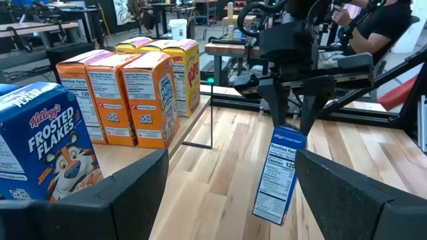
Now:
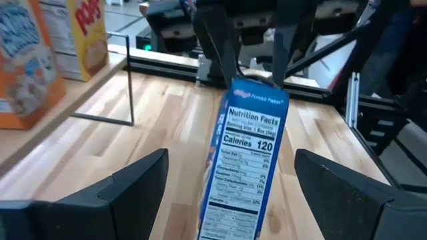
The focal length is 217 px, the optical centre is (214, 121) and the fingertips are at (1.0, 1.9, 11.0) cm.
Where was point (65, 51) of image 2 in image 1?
[180, 98]
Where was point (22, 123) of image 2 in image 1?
[164, 145]
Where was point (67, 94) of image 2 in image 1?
[180, 126]
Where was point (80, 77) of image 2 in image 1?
[186, 114]
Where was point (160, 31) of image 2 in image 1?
[241, 91]
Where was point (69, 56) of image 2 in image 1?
[181, 101]
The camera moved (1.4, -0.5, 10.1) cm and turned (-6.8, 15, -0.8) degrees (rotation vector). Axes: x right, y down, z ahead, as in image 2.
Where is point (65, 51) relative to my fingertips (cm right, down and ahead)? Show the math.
Match in image 1: (180, 98)
Lens distortion: small
Corrected for the turn = (180, 98) rotated by (6.8, -15, 0.8) degrees = (117, 67)
Shift in x = 117 - 65 = 52 px
Pixels from centre = 117 - 214 = -97 px
Depth = (focal length * move right - pixels from centre * move ahead) / shift = (217 * 1.4 - (-97) * 10.1) / 52 = (303.8 - (-979.7)) / 52 = 1283.5 / 52 = 24.7 cm
Right of the camera: about -17.3 cm
Down from the camera: about -8.2 cm
Offset = (right, down, depth) - fingertips = (-17.3, -8.2, 24.7) - (1.0, 1.9, 11.0) = (-18.3, -10.1, 13.7) cm
Would the fingertips close on that exact spot? no
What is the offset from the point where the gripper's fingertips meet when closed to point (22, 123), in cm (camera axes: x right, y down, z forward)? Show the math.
Match in image 1: (164, 145)
Lens distortion: small
Corrected for the turn = (164, 145) rotated by (6.8, -15, 0.8) degrees = (99, 119)
Shift in x = 99 - 22 = 77 px
Pixels from centre = 99 - 214 = -115 px
Depth = (focal length * move right - pixels from centre * move ahead) / shift = (217 * 1.4 - (-115) * 10.1) / 77 = (303.8 - (-1161.5)) / 77 = 1465.3 / 77 = 19.0 cm
Right of the camera: about -17.1 cm
Down from the camera: about 0.2 cm
Offset = (right, down, depth) - fingertips = (-17.1, 0.2, 19.0) - (1.0, 1.9, 11.0) = (-18.1, -1.7, 8.0) cm
Would the fingertips close on that exact spot? no
